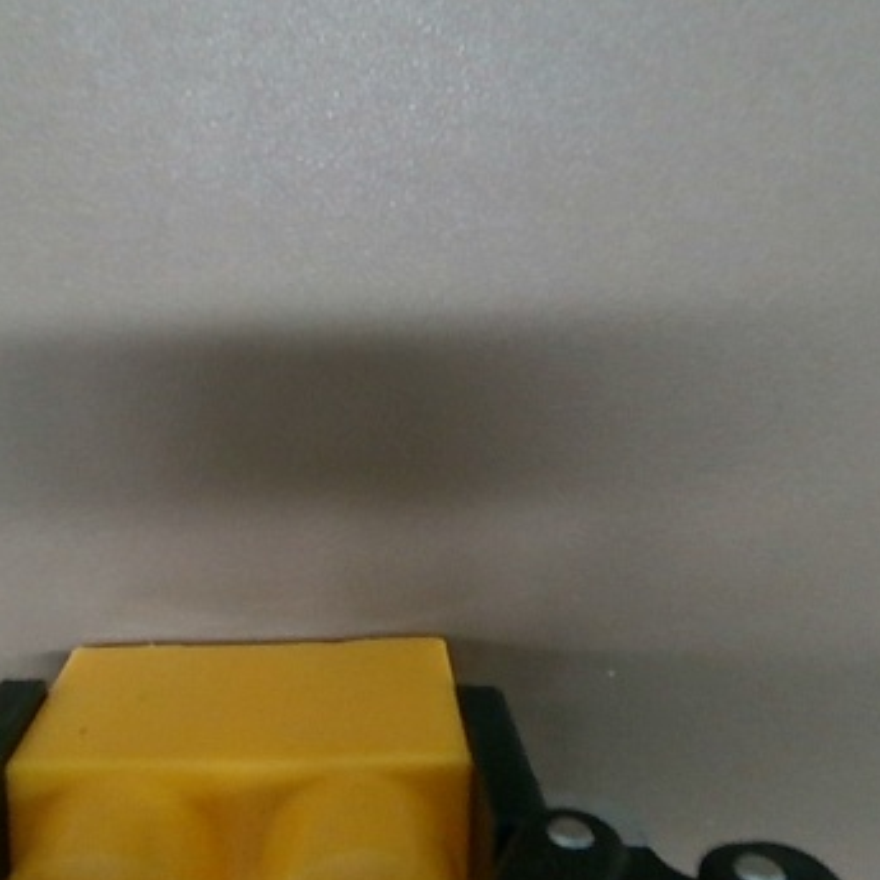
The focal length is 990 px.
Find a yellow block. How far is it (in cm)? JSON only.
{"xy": [220, 802], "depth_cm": 12.8}
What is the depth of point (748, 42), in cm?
14.3
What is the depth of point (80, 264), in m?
0.151
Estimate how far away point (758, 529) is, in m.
0.155
